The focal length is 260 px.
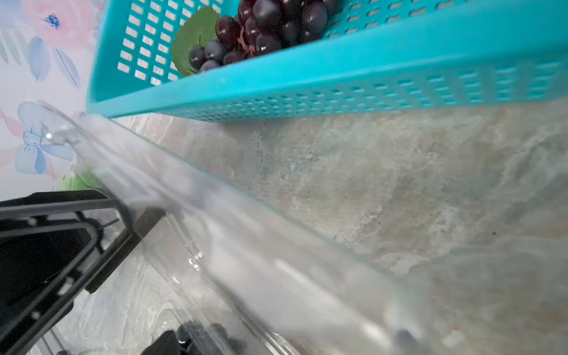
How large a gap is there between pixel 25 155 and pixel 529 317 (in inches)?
34.61

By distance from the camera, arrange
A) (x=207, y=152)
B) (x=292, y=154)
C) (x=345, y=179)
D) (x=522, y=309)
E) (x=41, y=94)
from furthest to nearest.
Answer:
(x=41, y=94)
(x=207, y=152)
(x=292, y=154)
(x=345, y=179)
(x=522, y=309)

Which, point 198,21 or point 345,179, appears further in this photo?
point 198,21

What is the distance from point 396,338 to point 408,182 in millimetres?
92

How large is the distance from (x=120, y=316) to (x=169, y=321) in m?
0.13

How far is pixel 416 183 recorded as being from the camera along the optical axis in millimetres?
167

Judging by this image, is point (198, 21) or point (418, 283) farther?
point (198, 21)

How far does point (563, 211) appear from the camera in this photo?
0.12m

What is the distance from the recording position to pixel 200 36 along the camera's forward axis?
0.26 metres

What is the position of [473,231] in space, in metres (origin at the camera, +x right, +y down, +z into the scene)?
(0.108, 0.029, 0.143)

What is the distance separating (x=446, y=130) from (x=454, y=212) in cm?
4.8

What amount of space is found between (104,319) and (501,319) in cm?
51.4

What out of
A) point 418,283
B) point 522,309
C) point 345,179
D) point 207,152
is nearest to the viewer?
point 522,309

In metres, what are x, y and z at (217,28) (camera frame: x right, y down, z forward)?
(-0.056, -0.117, 0.235)

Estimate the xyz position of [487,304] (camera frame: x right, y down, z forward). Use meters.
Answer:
(0.110, 0.064, 0.133)

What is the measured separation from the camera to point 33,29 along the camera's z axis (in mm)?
634

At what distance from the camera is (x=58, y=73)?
26.30 inches

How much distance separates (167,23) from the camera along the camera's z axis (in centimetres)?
29.2

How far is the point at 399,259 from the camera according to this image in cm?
16.4

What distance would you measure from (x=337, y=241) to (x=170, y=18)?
0.27 m

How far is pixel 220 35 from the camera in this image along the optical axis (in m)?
0.23

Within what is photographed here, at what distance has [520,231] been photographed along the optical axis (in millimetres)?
131

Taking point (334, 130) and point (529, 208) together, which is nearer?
point (529, 208)
